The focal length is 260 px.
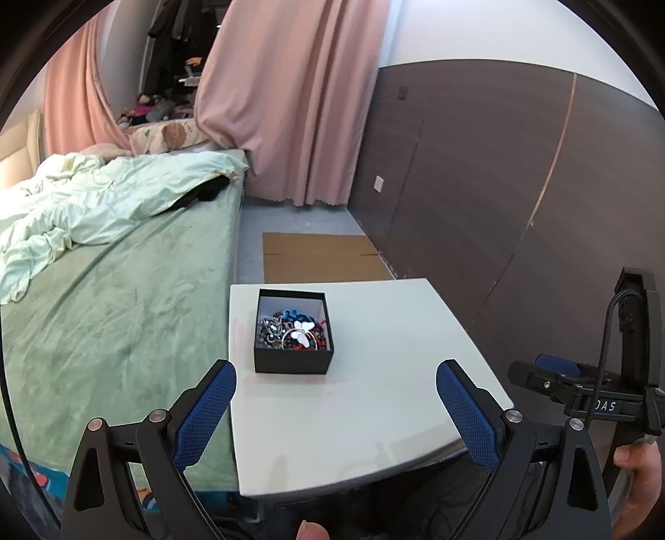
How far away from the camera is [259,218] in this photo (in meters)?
1.64

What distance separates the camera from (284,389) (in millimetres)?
323

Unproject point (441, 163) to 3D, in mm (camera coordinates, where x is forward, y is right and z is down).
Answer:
(943, 463, -543)

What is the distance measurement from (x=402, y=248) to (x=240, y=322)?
1060 millimetres

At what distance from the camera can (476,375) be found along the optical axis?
387 millimetres

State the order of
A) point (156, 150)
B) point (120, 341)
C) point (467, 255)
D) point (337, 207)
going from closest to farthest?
point (120, 341) → point (467, 255) → point (156, 150) → point (337, 207)

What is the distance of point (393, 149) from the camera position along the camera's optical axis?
128.9cm

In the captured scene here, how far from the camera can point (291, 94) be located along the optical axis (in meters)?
1.23

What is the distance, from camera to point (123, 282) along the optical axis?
1.293ft

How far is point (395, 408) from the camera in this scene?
0.33 meters

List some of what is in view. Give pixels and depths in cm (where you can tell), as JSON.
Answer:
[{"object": "green bed", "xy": [116, 299], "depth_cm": 35.8}, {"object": "white desk", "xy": [374, 399], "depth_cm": 33.5}, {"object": "silver ring", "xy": [291, 339]}]

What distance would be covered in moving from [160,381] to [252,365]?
142 millimetres

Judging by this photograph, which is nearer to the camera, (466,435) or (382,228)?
(466,435)

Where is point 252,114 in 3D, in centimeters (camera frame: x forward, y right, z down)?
(127.5, -51.3, -108.8)

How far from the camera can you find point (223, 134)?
127.0cm

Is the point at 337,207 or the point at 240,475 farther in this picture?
the point at 337,207

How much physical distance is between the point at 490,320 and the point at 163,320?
0.92 m

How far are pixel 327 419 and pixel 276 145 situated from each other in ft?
5.33
